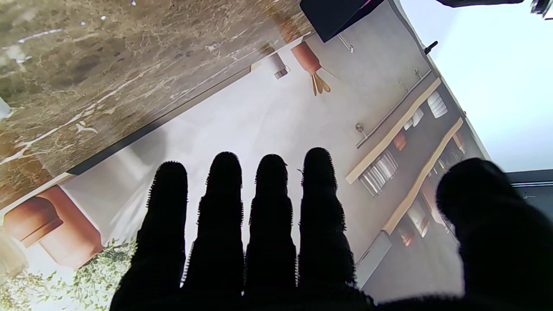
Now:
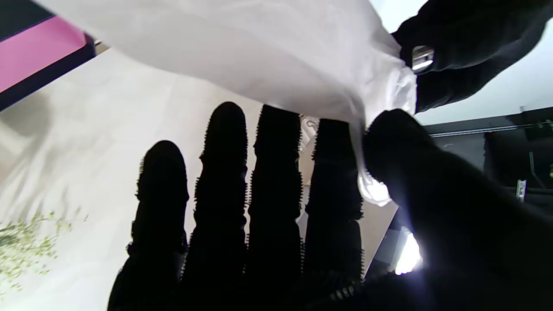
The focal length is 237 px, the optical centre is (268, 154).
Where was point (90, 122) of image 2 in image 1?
[195, 154]
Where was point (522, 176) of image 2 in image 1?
out of view
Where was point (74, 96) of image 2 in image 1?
[186, 132]
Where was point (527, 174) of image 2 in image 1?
out of view
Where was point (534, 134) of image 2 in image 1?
out of view
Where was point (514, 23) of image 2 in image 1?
out of view
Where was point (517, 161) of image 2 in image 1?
out of view
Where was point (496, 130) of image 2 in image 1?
out of view
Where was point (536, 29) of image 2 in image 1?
out of view
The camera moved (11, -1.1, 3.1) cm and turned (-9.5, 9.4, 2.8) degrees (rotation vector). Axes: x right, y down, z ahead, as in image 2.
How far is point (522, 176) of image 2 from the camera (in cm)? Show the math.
In image 1: out of view, so can't triangulate
Depth ≈ 222.8 cm
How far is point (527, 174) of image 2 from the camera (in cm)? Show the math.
In image 1: out of view, so can't triangulate
Depth ≈ 221.1 cm
